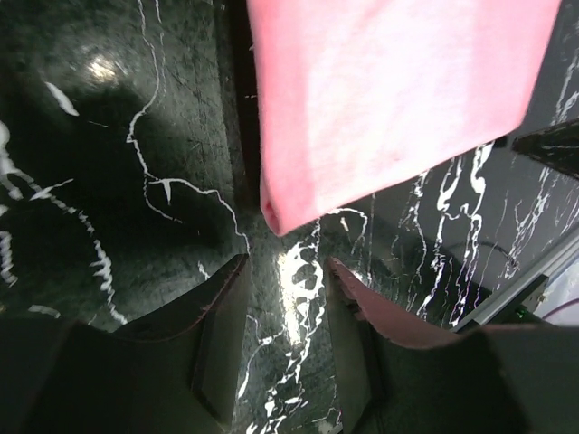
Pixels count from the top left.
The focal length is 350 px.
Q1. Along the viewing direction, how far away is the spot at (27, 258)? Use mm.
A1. 110

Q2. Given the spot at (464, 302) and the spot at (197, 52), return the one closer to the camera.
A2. spot at (197, 52)

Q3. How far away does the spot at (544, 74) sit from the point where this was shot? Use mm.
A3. 268

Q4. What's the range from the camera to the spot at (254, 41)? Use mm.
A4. 110

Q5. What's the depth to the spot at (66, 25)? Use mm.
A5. 94

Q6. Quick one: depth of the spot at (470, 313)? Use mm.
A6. 390

